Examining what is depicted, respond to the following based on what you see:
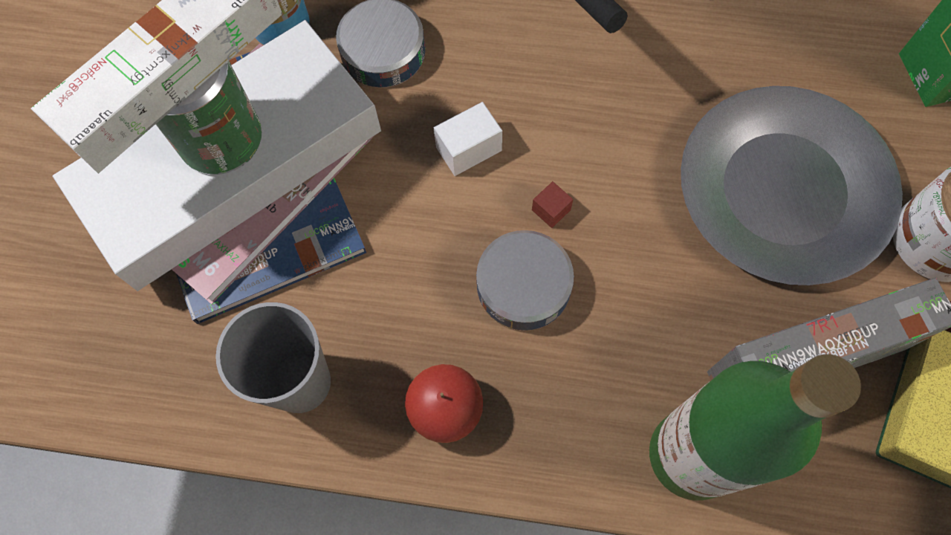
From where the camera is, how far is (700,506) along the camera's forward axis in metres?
0.70

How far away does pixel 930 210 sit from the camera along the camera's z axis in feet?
2.30

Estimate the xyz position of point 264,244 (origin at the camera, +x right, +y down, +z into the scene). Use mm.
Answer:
(-191, -21, 761)

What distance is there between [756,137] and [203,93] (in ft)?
1.66

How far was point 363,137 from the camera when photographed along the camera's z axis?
77.2 cm

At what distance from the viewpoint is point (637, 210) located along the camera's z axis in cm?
78.5

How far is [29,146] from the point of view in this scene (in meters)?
0.82

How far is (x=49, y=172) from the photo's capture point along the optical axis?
0.81m

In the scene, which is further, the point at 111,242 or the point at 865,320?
the point at 111,242

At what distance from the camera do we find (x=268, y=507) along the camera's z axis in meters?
1.40

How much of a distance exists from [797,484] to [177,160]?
59.3 cm

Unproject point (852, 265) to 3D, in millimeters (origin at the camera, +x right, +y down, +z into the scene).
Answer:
(335, -2, 746)

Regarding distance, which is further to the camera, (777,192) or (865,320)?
(777,192)

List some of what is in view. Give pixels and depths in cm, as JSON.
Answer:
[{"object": "cup", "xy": [273, 358], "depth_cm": 72.3}, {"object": "block", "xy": [468, 138], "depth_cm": 76.6}]

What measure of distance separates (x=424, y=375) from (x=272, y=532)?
0.84m

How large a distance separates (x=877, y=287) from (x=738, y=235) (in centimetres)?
13.2

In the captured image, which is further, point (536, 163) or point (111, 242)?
point (536, 163)

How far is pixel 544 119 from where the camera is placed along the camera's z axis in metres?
0.82
